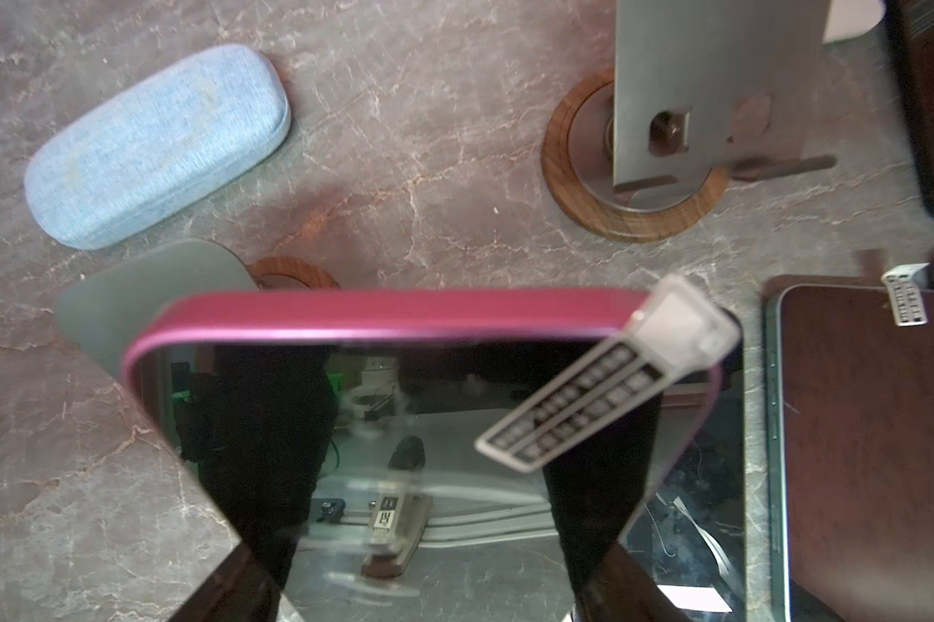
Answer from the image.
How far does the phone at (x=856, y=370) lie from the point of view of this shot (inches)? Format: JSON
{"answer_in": 6}
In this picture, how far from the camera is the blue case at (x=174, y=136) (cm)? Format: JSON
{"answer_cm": 21}
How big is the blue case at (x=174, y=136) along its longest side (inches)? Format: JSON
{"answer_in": 6}
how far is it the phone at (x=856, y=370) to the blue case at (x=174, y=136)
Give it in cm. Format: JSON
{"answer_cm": 36}
